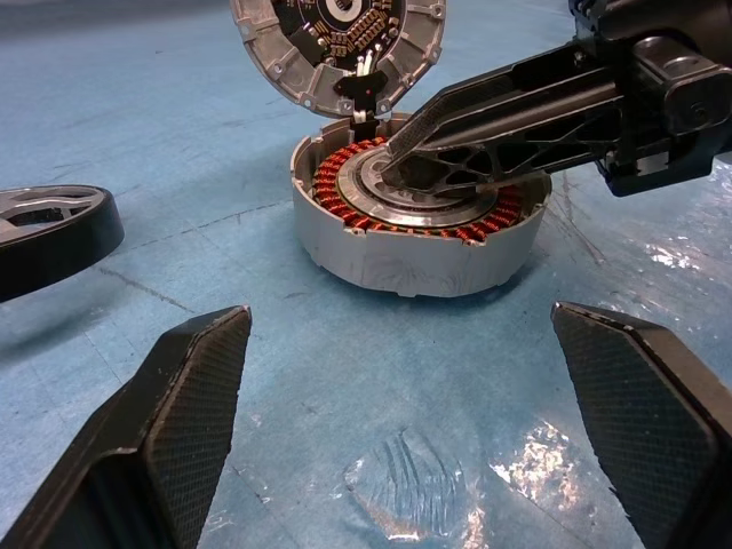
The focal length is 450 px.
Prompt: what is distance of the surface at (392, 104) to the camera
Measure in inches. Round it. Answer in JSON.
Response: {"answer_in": 8}

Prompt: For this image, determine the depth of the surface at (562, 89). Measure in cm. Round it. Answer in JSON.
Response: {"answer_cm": 13}

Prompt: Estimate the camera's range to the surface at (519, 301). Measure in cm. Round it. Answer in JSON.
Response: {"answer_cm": 17}

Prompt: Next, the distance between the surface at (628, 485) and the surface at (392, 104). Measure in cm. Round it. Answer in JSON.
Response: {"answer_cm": 17}

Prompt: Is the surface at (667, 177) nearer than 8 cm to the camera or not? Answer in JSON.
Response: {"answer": false}

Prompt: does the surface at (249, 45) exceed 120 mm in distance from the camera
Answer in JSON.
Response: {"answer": true}

